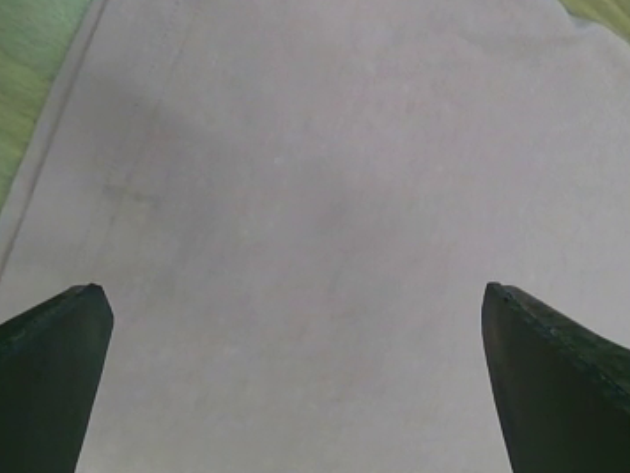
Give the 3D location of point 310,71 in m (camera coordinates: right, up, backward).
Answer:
(-0.001, 0.056, -0.233)

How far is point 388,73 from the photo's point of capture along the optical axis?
240 mm

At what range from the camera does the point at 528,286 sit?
0.275 m

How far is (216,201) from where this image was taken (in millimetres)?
235

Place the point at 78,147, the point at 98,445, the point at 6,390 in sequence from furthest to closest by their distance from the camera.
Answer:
the point at 98,445 → the point at 78,147 → the point at 6,390

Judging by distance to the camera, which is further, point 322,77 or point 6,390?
point 322,77

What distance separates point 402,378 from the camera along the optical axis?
0.270 metres

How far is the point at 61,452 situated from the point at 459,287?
175 millimetres

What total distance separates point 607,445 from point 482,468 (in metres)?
0.217

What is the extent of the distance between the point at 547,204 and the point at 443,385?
0.082 metres

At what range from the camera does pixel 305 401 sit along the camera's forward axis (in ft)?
0.858

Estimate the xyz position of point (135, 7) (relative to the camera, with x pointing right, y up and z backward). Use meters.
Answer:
(-0.056, 0.071, -0.214)

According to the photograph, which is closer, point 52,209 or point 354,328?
point 52,209

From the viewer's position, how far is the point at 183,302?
240 mm

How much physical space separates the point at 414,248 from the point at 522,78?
0.074 meters

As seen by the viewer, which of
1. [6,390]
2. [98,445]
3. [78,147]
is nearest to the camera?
[6,390]

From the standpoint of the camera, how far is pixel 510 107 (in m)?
0.255

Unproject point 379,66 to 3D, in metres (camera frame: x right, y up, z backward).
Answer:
(0.022, 0.059, -0.239)

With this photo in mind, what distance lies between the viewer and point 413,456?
280 mm

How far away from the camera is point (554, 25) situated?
25.2 cm

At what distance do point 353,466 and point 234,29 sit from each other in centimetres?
17.1

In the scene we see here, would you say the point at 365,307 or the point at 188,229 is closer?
the point at 188,229

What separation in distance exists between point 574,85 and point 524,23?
1.26 inches
